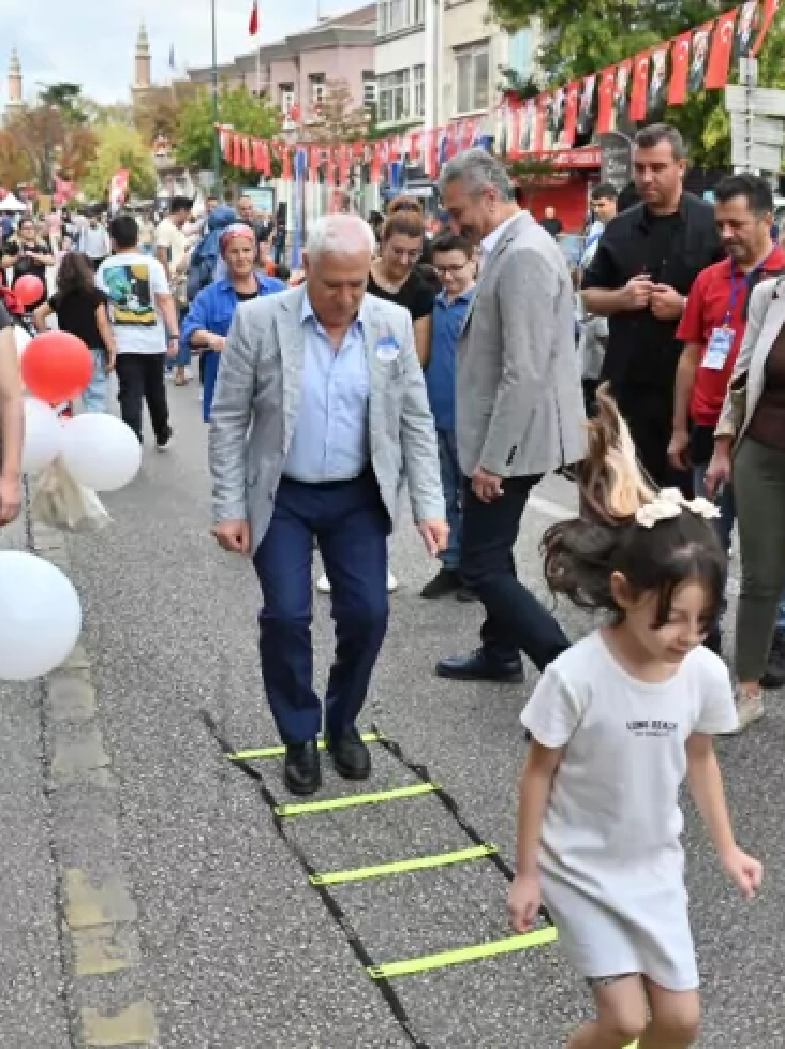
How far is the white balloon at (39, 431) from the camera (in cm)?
635.2
